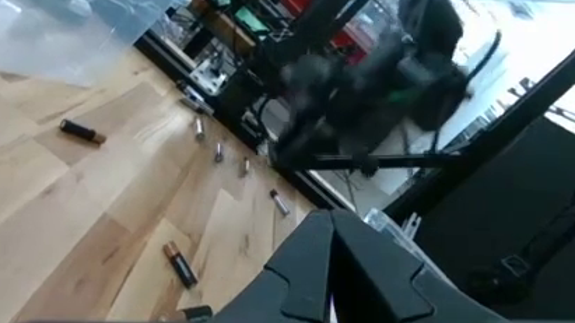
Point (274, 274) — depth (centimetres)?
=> 7.1
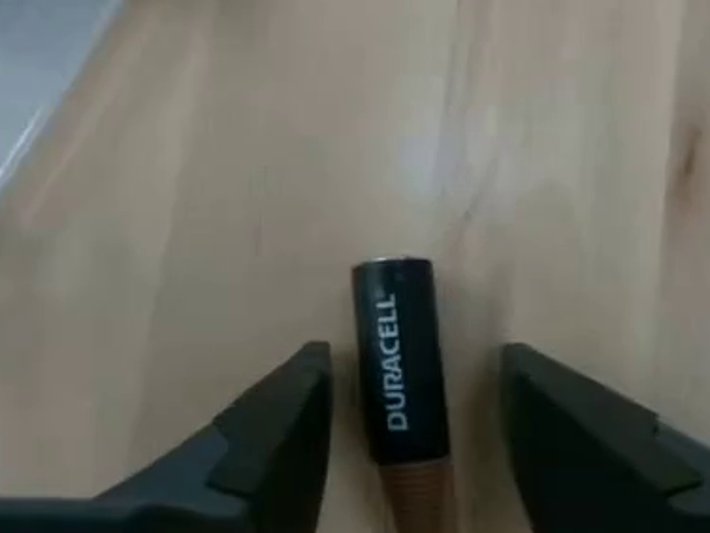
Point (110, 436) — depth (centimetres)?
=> 10.0
